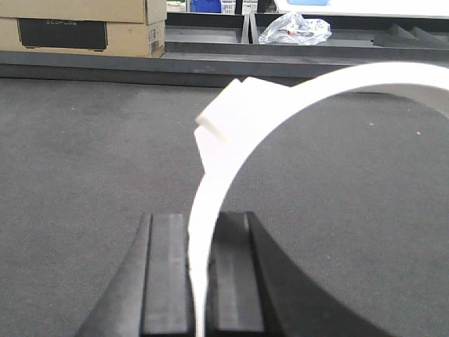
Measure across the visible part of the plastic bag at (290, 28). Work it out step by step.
Real size ≈ 28.0 cm
Edges: (267, 27), (330, 30)
Apparent size = sqrt((330 - 267)^2 + (30 - 27)^2) = 63 px
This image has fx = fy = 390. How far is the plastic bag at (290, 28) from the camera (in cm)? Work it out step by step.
Depth = focal length * real size / apparent size = 390 * 28.0 / 63 = 173.3 cm
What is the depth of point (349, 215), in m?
0.614
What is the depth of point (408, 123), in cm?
89.5
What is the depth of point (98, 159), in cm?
75.0
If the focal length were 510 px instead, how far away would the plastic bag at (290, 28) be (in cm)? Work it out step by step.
Depth = focal length * real size / apparent size = 510 * 28.0 / 63 = 226.7 cm
